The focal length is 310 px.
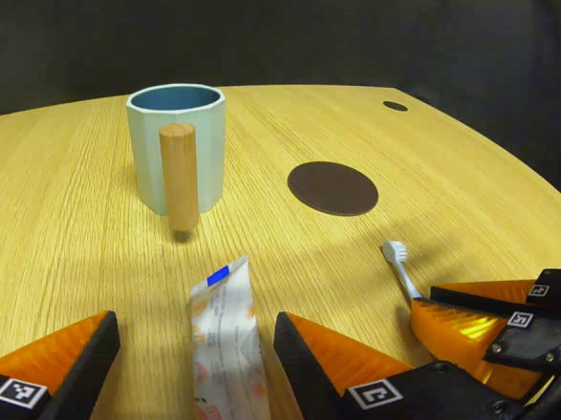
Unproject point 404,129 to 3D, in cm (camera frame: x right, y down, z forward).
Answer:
(22.9, -15.1, 49.5)

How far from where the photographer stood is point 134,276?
0.201 metres

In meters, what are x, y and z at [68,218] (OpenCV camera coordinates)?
(-0.191, 0.012, 0.230)

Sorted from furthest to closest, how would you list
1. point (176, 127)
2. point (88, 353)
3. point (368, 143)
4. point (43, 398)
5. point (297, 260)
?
point (368, 143)
point (297, 260)
point (176, 127)
point (88, 353)
point (43, 398)

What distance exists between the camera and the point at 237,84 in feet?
1.854

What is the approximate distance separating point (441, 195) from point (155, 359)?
35.7 centimetres

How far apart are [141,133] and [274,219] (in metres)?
0.144

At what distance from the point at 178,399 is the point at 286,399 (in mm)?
62

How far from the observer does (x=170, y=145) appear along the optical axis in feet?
0.566

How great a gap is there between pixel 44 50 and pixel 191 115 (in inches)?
18.13

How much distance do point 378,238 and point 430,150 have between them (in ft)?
0.868

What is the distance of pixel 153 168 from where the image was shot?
0.711 feet

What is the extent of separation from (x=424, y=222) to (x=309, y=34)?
46.5cm

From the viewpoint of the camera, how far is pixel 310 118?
46.1cm

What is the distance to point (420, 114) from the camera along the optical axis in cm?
58.0

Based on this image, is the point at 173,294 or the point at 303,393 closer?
the point at 303,393

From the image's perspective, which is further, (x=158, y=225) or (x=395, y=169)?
(x=395, y=169)

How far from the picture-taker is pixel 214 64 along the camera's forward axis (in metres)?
0.514

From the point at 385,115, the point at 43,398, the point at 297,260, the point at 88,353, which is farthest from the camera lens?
the point at 385,115

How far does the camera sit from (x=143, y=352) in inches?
6.14

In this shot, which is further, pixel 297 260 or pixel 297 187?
pixel 297 187

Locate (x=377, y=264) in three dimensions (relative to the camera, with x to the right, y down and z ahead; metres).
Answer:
(0.085, 0.052, 0.248)

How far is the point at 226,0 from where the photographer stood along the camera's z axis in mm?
418
